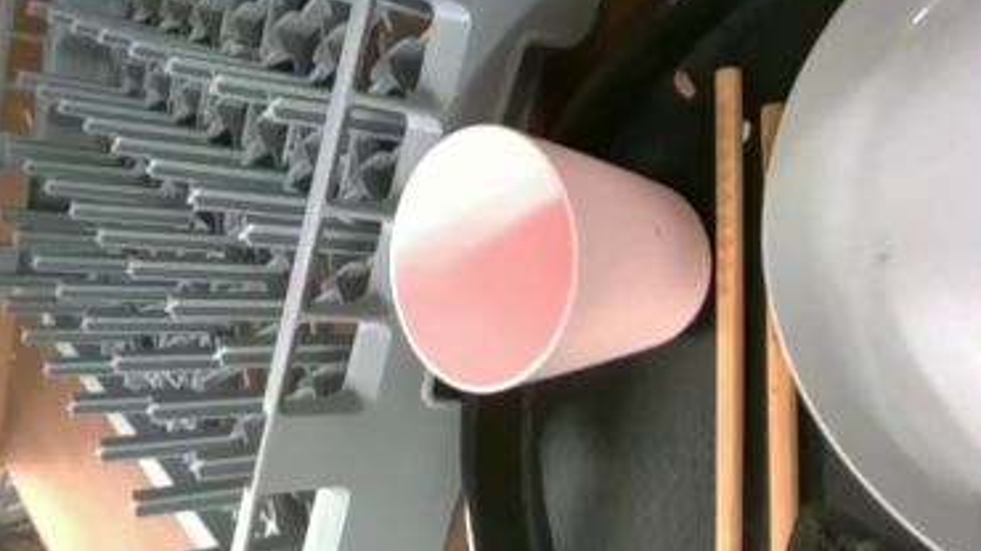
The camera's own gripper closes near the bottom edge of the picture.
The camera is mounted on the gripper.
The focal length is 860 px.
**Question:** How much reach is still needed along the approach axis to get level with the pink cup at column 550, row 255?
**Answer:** about 191 millimeters

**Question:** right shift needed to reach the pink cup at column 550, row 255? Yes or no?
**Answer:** yes

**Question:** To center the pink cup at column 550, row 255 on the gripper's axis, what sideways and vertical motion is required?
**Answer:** 60 millimeters right; 59 millimeters down

